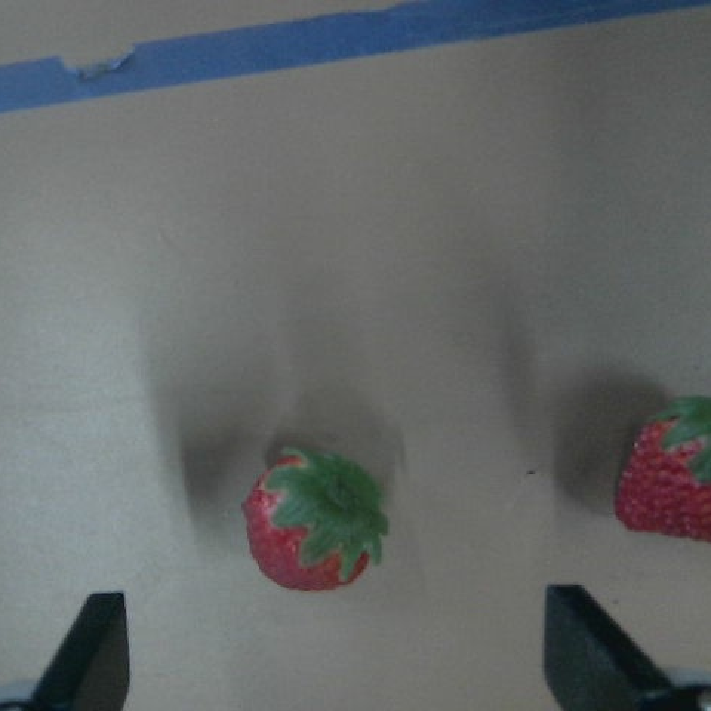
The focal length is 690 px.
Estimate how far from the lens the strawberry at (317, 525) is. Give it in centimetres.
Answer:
Approximately 15.0 cm
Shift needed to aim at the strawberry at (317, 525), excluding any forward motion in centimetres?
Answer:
Left 0.4 cm, up 2.2 cm
